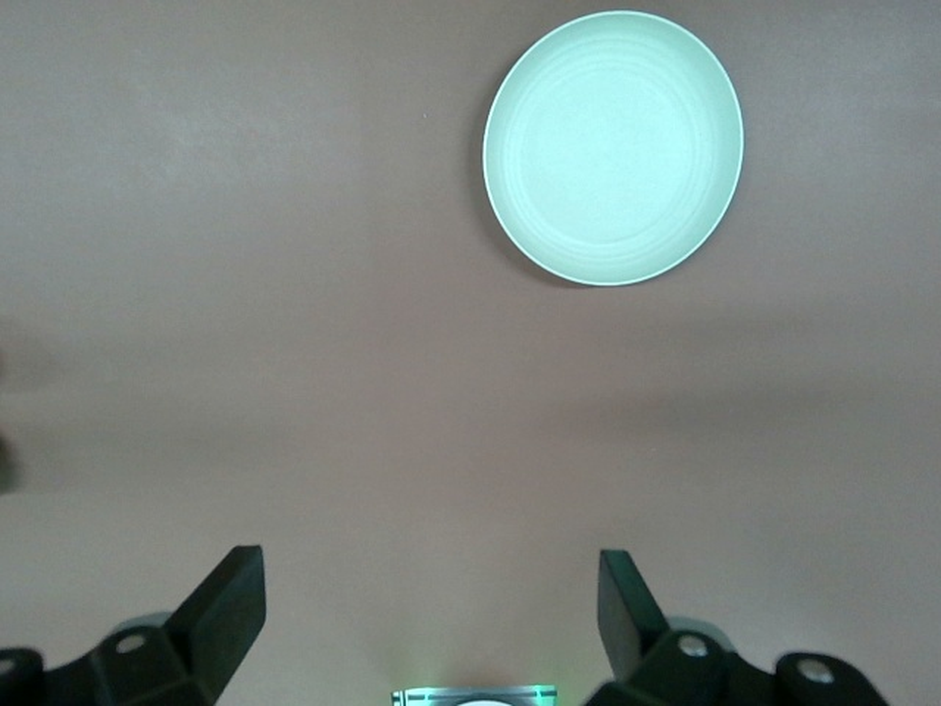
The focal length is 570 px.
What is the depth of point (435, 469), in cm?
59.6
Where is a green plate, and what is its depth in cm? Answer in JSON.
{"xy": [613, 144], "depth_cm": 51.0}
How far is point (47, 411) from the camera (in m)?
0.576
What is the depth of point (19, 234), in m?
0.530
